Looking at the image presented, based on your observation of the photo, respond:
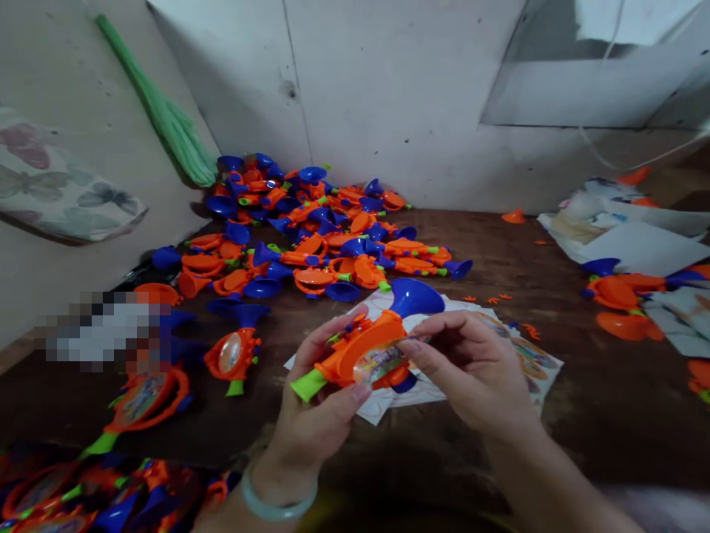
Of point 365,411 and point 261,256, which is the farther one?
point 261,256

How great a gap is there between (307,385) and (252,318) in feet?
0.878

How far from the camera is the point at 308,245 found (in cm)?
54.2

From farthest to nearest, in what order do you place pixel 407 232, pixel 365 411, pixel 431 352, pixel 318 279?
pixel 407 232, pixel 318 279, pixel 365 411, pixel 431 352

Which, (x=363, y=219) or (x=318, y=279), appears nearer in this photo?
(x=318, y=279)

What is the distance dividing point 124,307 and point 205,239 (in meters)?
0.240

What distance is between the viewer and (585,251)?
0.570m

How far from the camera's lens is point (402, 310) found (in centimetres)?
23.9

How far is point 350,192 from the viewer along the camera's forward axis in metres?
0.716

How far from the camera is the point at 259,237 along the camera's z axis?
2.270 feet

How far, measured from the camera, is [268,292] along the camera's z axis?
46.8cm

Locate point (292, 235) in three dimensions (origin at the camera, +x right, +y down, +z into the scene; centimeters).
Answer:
(-16.7, -11.0, 63.0)

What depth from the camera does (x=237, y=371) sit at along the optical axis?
34.5cm

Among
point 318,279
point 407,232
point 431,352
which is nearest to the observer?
point 431,352

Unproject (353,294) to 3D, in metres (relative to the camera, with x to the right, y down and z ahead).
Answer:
(-0.002, 0.071, 0.448)

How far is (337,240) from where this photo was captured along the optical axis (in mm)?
563

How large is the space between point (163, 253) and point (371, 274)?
484mm

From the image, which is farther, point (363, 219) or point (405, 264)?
point (363, 219)

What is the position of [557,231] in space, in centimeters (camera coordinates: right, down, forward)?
(57.9, -13.3, 64.3)

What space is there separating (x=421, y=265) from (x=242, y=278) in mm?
379

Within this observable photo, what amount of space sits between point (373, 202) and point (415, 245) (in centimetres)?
22.9

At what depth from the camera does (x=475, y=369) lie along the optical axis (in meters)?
0.163

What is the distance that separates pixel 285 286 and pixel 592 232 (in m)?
0.762
